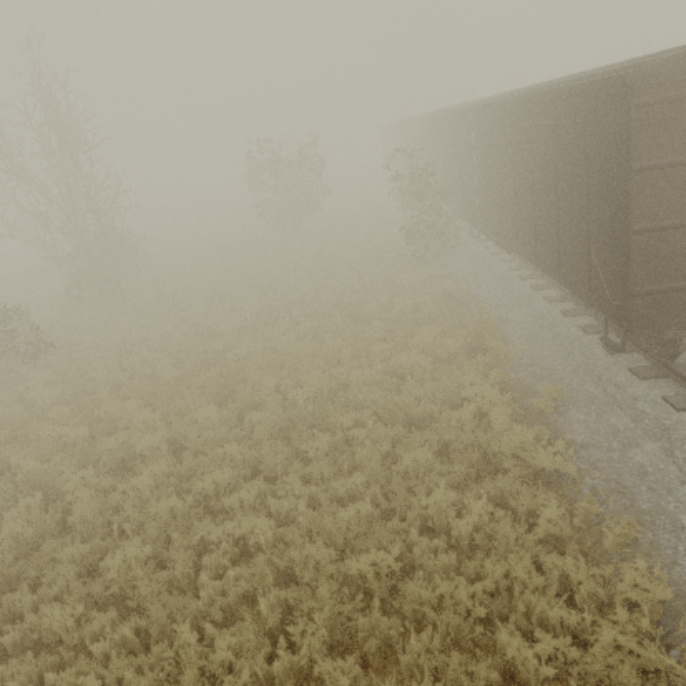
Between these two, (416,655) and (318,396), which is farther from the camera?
(318,396)

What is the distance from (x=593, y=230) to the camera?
897 cm

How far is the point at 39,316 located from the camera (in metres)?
19.6

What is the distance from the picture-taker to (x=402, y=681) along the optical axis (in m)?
5.83

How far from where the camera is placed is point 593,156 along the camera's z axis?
8.49m

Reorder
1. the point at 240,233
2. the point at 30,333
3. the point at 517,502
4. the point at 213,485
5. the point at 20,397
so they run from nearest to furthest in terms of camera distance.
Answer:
the point at 517,502 < the point at 213,485 < the point at 20,397 < the point at 30,333 < the point at 240,233

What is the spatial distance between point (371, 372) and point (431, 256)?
10.00 meters

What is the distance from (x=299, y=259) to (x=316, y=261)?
0.90 meters

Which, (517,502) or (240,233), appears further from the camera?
(240,233)

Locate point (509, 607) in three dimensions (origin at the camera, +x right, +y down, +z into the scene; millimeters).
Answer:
(1772, 2853, 6359)

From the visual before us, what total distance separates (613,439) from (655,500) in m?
1.32

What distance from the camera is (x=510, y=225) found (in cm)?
1358

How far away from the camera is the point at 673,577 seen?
19.9 ft

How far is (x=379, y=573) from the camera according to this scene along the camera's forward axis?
23.0ft

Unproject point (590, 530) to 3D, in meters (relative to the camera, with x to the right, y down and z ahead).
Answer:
(2.99, 2.26, 7.14)

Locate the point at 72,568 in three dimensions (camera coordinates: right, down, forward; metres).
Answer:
(-3.66, 3.01, 7.11)

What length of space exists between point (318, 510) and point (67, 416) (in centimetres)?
686

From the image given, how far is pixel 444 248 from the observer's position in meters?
20.7

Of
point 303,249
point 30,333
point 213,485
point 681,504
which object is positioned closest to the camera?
point 681,504

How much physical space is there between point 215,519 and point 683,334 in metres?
7.71

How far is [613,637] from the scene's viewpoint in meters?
5.36
